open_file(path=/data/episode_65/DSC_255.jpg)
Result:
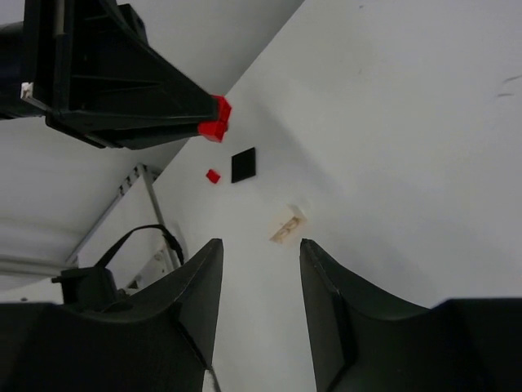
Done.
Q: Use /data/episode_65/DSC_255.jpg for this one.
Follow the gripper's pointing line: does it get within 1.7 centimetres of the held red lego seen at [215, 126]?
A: nope
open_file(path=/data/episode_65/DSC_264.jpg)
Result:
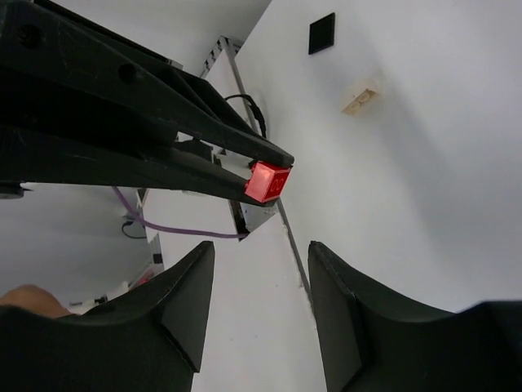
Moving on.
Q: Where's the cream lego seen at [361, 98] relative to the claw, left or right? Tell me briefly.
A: Right, I think.
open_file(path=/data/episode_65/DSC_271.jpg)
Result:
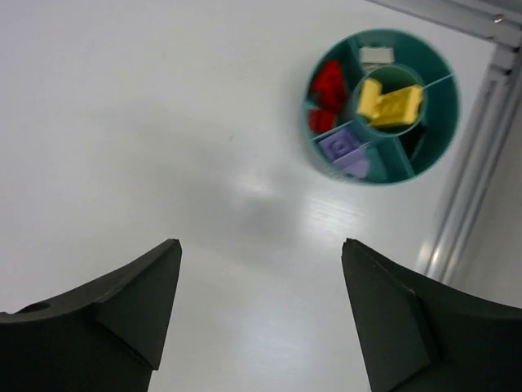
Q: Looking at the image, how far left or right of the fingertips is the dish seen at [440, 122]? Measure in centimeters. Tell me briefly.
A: 18 centimetres right, more or less.
